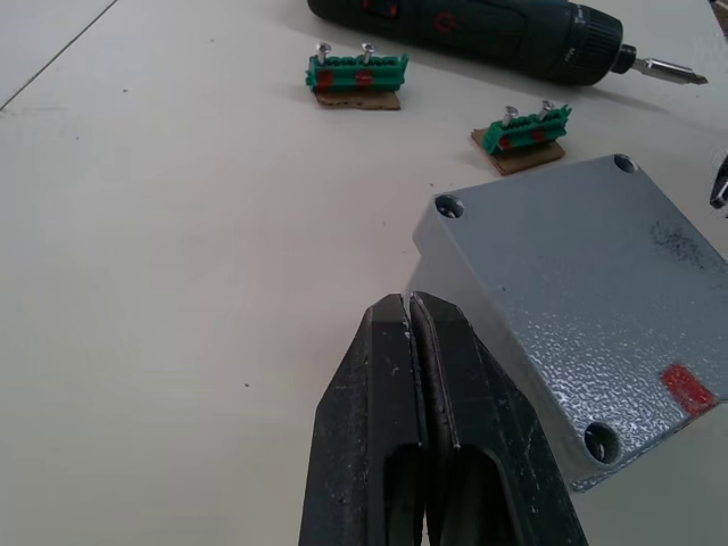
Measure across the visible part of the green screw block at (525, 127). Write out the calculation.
Actual span ≈ 1.4 cm
Edges: (523, 116), (530, 145)
Span in pixels = √((530 − 523)² + (145 − 116)²) = 30 px
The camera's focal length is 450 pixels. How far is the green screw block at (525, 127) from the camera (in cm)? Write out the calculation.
Distance = focal length × actual span ÷ span in pixels = 450 × 1.4 ÷ 30 = 21.0 cm
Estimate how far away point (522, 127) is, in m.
0.20
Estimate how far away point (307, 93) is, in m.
0.21
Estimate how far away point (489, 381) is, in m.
0.07
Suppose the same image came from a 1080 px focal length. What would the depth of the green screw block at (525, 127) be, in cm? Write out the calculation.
Distance = focal length × actual span ÷ span in pixels = 1080 × 1.4 ÷ 30 = 50.4 cm
